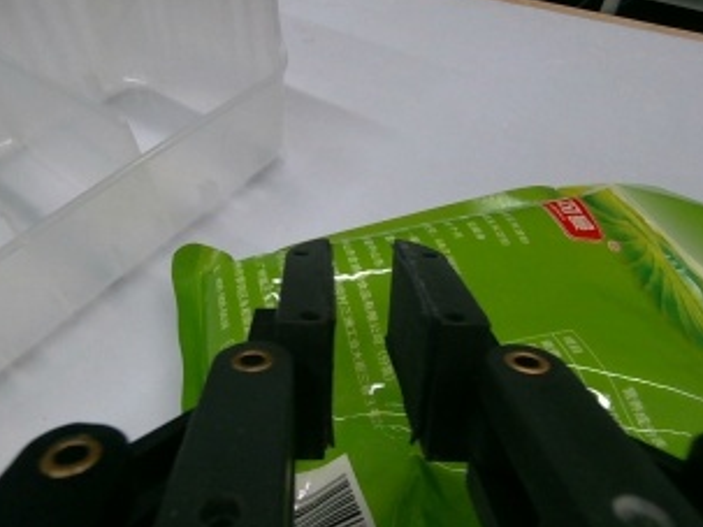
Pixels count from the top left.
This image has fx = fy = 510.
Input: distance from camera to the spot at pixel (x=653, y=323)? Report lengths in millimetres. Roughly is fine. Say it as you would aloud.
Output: one hundred sixty-five millimetres
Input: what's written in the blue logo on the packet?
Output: The logo on the packet is red, not blue, and its white characters are too blurry to read reliably.
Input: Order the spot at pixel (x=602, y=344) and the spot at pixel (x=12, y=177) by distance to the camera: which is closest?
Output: the spot at pixel (x=602, y=344)
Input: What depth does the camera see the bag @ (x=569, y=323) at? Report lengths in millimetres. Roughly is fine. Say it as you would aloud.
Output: one hundred sixty-two millimetres
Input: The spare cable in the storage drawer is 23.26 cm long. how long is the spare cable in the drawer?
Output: The spare cable is 23.26 cm long.
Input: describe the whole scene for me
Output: A black two-jaw gripper reaches in from the bottom of the frame over a shiny green packet with pale printed text, a red logo and a barcode. The packet lies on a white surface, with a clear plastic container at the upper left. A light brown edge and a dark area show at the top right.
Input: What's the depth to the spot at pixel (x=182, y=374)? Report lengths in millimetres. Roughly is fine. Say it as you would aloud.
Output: one hundred seventy-six millimetres
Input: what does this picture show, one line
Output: A black robot gripper over a green printed packet on a white surface, next to a clear plastic container.
